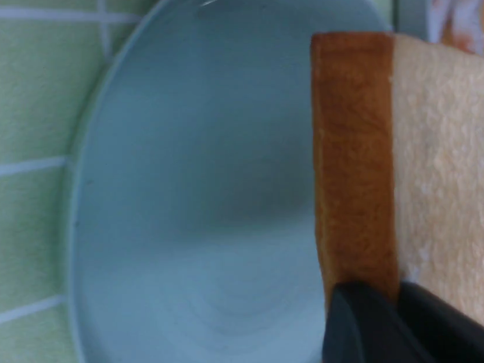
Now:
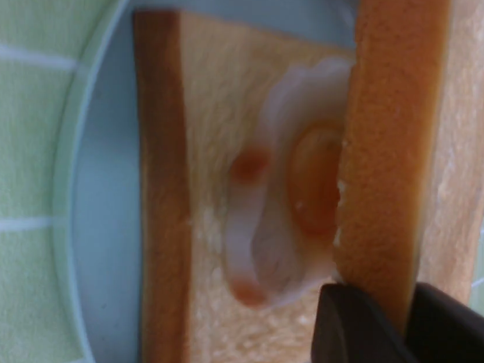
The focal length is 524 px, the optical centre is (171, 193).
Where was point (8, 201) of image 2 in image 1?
[8, 295]
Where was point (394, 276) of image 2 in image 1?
moved
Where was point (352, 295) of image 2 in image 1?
on the gripper
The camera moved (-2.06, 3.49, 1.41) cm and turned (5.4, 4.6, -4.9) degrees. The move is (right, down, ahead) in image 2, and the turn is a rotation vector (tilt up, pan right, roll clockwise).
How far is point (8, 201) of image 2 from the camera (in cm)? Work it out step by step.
Match in image 1: (8, 295)
Lens distortion: small
With the camera's turn undone = (8, 295) rotated by (-5.4, -4.6, 4.9) degrees = (-55, 334)
Parallax in y = 334 - 201 = 133 px
Pixels from centre = 334 - 193 = 141 px
Depth = (focal length * move down - pixels from centre * move ahead) / parallax = (524 * 3.49 - 141 * 1.41) / 133 = (1828.76 - 198.81) / 133 = 1629.95 / 133 = 12.3 cm
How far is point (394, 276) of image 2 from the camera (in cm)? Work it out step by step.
Match in image 1: it moved, so can't triangulate
Estimated depth: about 9.9 cm
